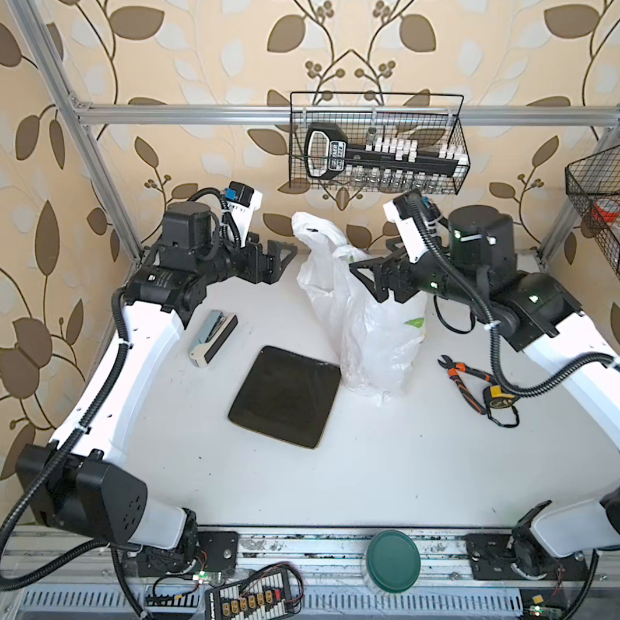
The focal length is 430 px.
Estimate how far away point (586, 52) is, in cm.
85.3
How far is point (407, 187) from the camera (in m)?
0.91
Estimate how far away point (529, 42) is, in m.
0.84
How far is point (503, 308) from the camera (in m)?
0.48
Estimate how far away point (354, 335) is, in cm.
82.5
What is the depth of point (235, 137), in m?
1.00
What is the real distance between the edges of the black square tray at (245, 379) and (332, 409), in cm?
20.6
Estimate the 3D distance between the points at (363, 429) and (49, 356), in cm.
67.3
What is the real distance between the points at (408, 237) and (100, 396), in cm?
43.4
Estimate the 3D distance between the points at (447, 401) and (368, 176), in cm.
51.3
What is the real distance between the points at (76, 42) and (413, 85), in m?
0.68
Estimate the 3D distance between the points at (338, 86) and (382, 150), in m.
0.19
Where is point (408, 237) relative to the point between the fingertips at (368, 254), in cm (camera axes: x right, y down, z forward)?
4.8, -1.8, -6.5
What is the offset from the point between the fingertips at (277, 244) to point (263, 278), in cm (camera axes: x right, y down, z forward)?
-1.6, 6.2, -6.9
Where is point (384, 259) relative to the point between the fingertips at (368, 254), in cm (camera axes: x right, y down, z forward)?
0.9, 1.6, -9.9
